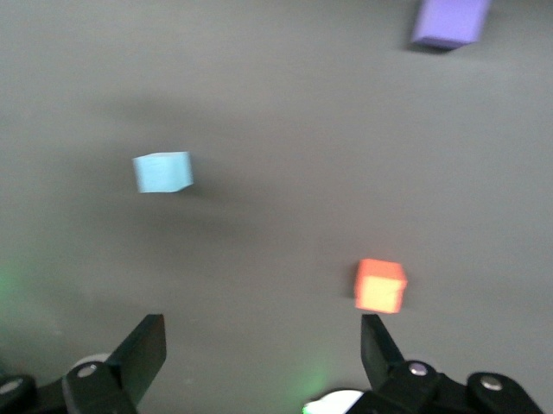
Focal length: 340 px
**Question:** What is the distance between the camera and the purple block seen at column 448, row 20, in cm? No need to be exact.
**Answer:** About 42 cm.

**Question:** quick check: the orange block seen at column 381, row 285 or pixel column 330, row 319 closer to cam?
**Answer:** The orange block seen at column 381, row 285 is nearer.

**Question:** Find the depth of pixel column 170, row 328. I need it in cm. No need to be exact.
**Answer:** Approximately 71 cm.

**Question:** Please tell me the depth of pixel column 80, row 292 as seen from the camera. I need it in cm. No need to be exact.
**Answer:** Estimated at 72 cm.

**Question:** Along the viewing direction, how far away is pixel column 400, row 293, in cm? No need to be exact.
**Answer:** 61 cm.

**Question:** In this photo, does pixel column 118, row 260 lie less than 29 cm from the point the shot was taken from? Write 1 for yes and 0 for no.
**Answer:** 0

